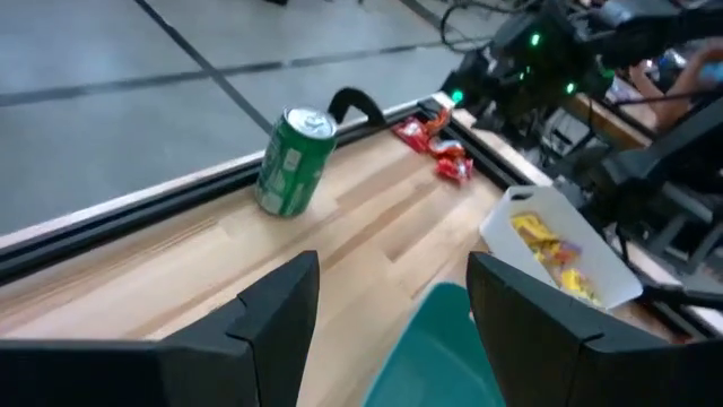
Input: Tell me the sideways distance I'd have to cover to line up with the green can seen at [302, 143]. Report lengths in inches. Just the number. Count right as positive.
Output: -2.8
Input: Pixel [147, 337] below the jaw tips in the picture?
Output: yes
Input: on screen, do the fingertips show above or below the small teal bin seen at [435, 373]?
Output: above
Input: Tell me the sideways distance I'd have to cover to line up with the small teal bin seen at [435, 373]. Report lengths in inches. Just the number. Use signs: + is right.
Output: 2.4
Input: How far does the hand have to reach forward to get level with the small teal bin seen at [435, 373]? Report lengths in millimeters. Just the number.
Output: 194
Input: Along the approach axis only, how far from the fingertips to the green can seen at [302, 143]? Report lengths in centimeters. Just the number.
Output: 25.4
